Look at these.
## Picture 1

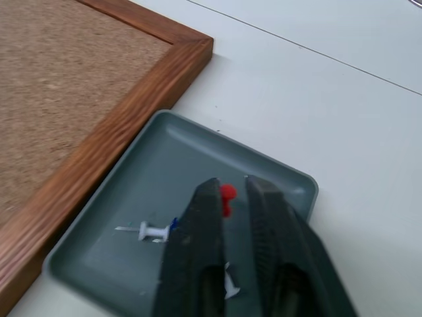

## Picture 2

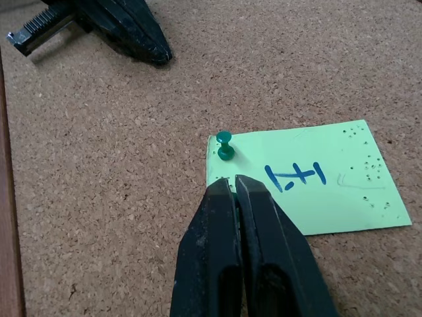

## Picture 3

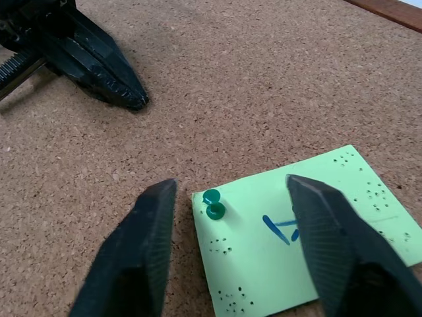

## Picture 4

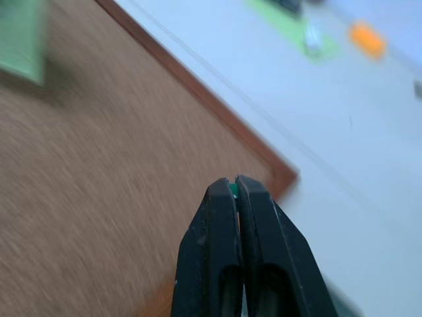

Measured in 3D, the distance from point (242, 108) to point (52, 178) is 18.1 cm.
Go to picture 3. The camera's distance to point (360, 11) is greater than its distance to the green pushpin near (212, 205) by 6.7 cm.
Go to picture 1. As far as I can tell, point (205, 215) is 7.5 cm from the camera.
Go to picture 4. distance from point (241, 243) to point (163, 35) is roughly 28.1 cm
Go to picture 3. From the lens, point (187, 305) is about 9.1 cm away.
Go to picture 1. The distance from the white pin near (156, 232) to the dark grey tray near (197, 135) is 5.4 cm.
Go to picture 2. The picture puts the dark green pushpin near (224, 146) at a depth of 11.9 cm.
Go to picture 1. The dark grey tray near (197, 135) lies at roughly 13.9 cm from the camera.
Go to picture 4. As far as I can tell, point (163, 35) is 28.9 cm from the camera.
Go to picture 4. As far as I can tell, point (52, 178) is 15.0 cm from the camera.
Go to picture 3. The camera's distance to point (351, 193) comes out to 10.6 cm.
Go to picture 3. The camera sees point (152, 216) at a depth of 8.1 cm.
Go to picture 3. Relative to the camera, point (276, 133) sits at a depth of 12.7 cm.
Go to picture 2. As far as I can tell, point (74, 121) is 14.7 cm from the camera.
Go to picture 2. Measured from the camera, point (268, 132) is 12.8 cm away.
